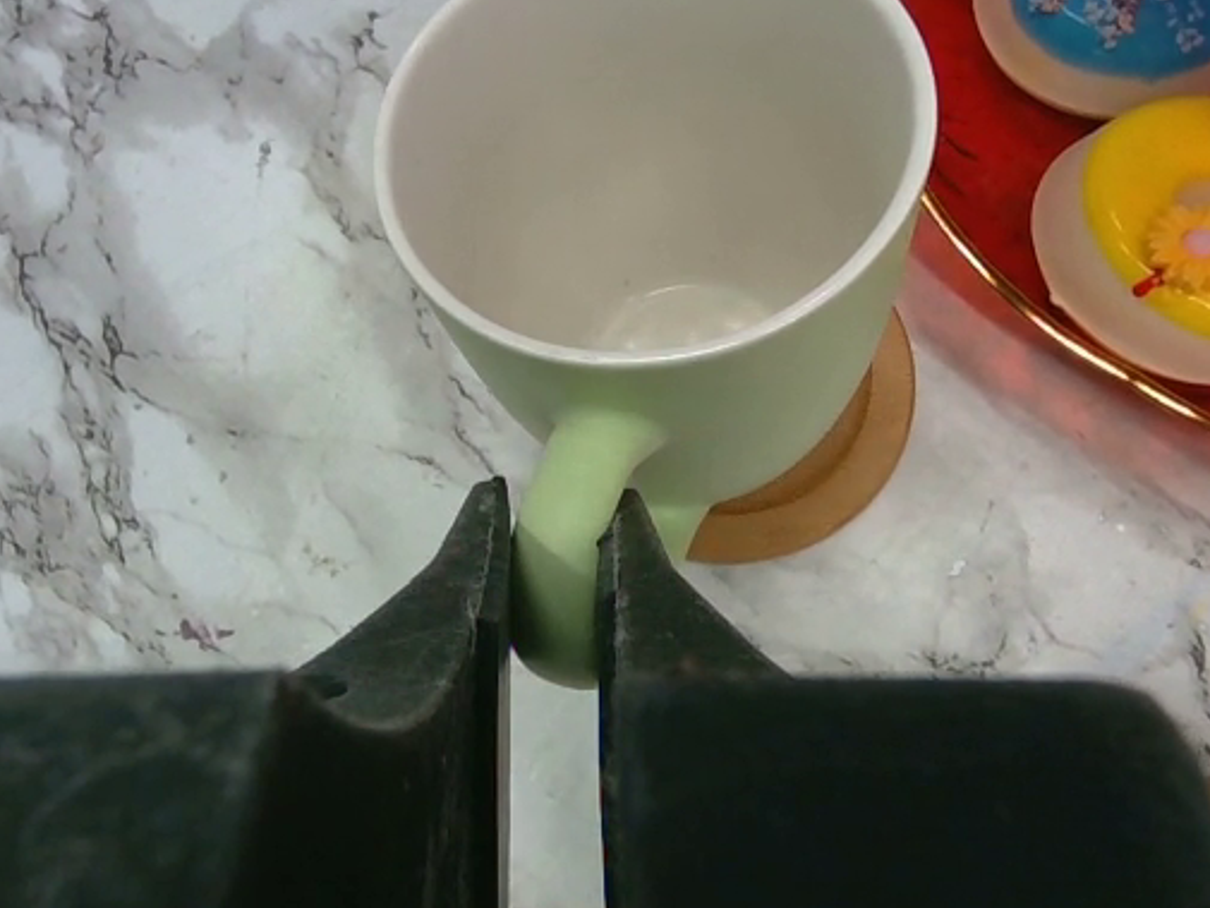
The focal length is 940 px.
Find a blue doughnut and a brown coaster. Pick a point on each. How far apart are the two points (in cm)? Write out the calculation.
Blue doughnut: at (1108, 25), depth ≈ 21.7 cm
Brown coaster: at (799, 509), depth ≈ 21.7 cm
Difference across the image ≈ 13.4 cm
Depth difference = 21.7 - 21.7 = 0.0 cm
Distance = sqrt(difference across the image^2 + depth difference^2) = sqrt(13.4^2 + 0.0^2) = 13.4 cm
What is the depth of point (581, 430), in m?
0.128
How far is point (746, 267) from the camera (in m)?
0.198
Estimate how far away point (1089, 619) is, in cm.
20.8
